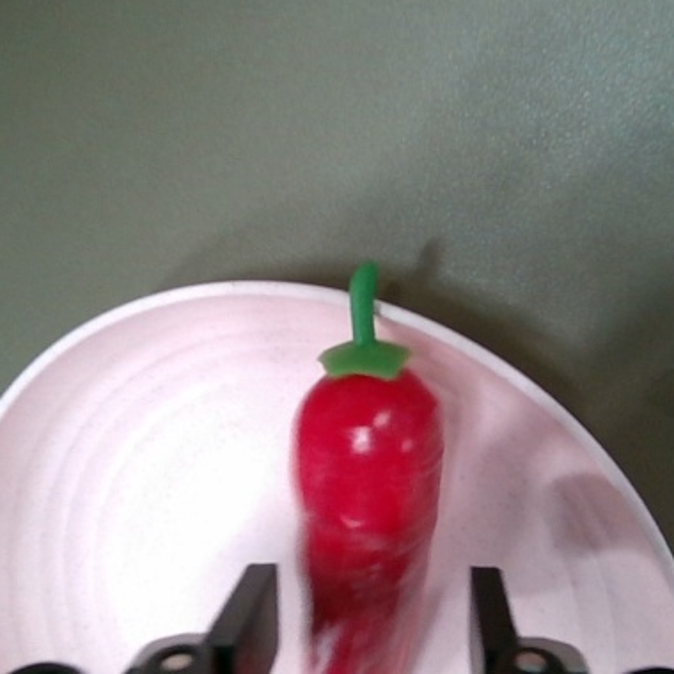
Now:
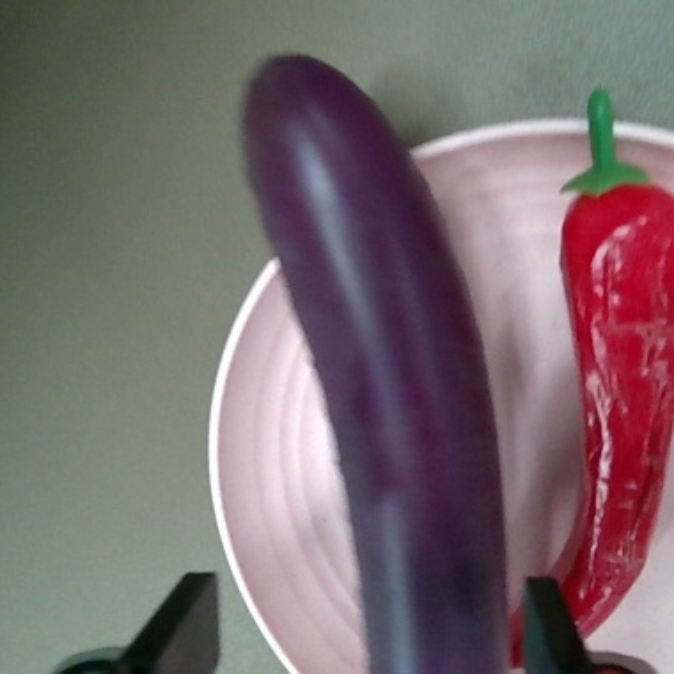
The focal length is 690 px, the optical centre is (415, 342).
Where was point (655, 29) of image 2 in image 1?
[469, 187]
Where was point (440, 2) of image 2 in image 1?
[253, 111]
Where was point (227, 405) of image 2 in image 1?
out of view
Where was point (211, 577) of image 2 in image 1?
on the gripper
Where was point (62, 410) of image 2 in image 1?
out of view
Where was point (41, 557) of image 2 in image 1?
out of view
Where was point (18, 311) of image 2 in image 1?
out of view
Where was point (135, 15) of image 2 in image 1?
out of view
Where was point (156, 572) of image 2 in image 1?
out of view
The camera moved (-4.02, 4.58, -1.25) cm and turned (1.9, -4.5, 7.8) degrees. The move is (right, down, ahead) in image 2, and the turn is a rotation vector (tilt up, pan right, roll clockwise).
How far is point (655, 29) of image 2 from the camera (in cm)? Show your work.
Match in image 1: (469, 187)
Lens distortion: small
Without the rotation = (469, 187) rotated by (-1.9, 4.5, -7.8) degrees = (503, 200)
Parallax in y = 200 - 29 = 171 px
Pixels from centre = 200 - 342 = -142 px
Depth = (focal length · move down - pixels from centre · move ahead) / parallax = (690 · 4.58 - (-142) · (-1.25)) / 171 = (3160.2 - 177.5) / 171 = 2982.7 / 171 = 17.4 cm
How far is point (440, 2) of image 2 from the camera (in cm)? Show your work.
Match in image 1: (253, 111)
Lens distortion: small
Without the rotation = (253, 111) rotated by (-1.9, 4.5, -7.8) degrees = (283, 159)
Parallax in x = 283 - 440 = -157 px
Pixels from centre = 283 - 415 = -132 px
Depth = (focal length · move right - pixels from centre · move ahead) / parallax = (690 · (-4.02) - (-132) · (-1.25)) / (-157) = (-2773.8 - 165) / (-157) = -2938.8 / (-157) = 18.7 cm
